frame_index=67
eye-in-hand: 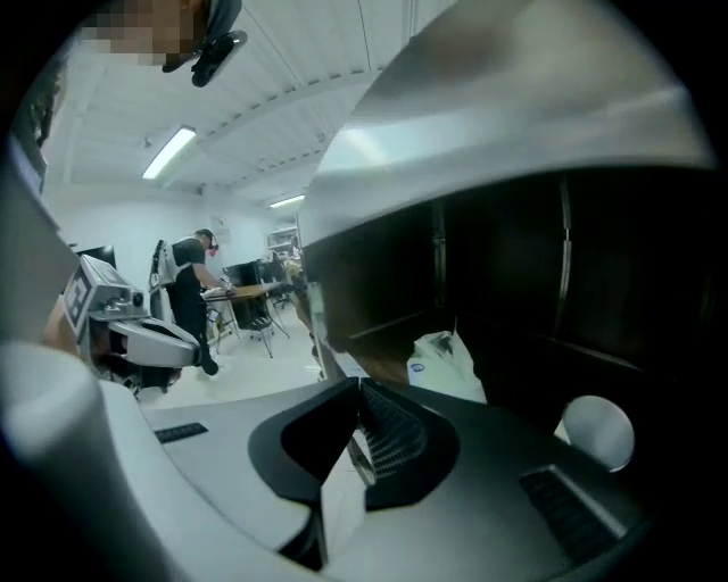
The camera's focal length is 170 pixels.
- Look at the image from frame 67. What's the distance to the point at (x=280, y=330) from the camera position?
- From where the picture was taken, the point at (x=280, y=330) is about 2.12 meters away.
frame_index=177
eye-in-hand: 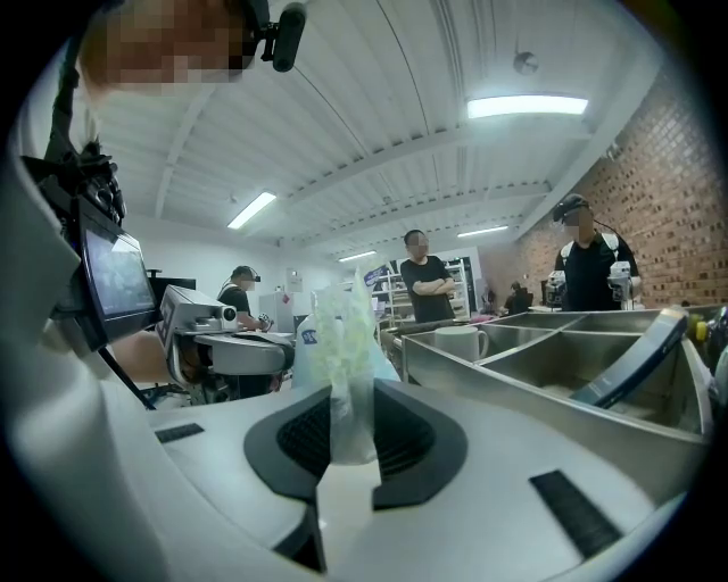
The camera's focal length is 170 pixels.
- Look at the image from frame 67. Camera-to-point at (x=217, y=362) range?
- The z-distance from the camera to the point at (x=217, y=362) is 1.49 meters.
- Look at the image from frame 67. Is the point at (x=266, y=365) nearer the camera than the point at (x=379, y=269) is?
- No
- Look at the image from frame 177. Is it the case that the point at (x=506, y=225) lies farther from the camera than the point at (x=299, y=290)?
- No
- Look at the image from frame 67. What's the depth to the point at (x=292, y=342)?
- The distance from the camera to the point at (x=292, y=342) comes out to 1.82 meters.
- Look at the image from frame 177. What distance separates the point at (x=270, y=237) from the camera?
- The point at (x=270, y=237) lies at roughly 3.22 meters from the camera.
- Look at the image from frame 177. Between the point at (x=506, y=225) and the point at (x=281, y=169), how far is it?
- The Euclidean distance from the point at (x=281, y=169) to the point at (x=506, y=225) measures 3.62 meters.
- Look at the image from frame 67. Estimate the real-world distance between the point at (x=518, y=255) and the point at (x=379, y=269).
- The distance from the point at (x=518, y=255) to the point at (x=379, y=269) is 0.34 meters.
